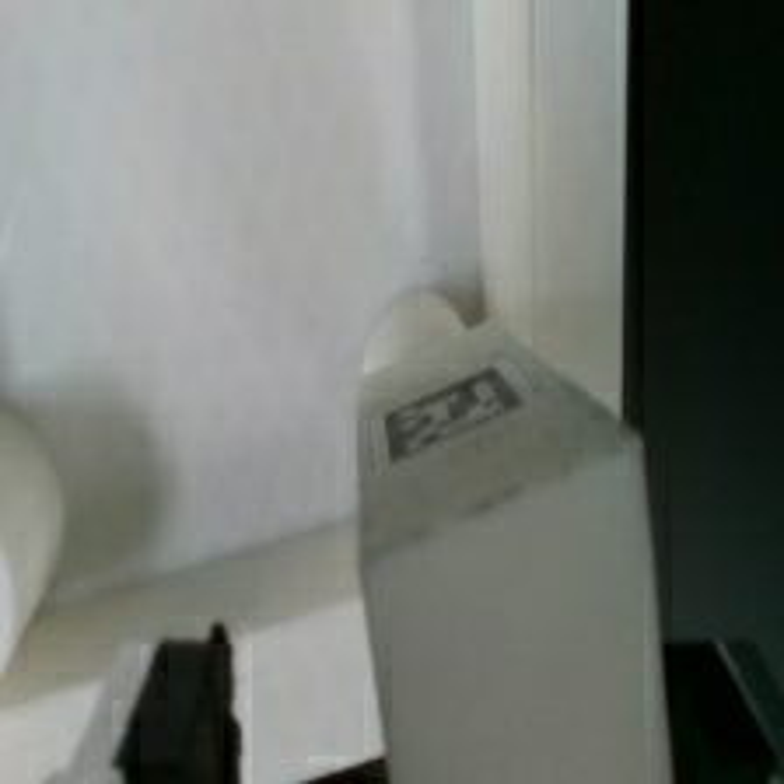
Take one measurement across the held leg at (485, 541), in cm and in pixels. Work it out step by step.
Actual span ≈ 3.7 cm
Endpoints: (363, 552), (649, 528)
Span in pixels = √((649 - 363)² + (552 - 528)²) = 287 px
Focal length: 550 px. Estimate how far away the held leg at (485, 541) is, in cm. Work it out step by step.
Distance = focal length × actual span / span in pixels = 550 × 3.7 / 287 = 7.1 cm
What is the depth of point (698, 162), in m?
0.152
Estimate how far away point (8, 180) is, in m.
0.132
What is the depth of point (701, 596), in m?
0.179
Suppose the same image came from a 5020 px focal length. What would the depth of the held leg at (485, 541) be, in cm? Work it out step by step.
Distance = focal length × actual span / span in pixels = 5020 × 3.7 / 287 = 64.7 cm
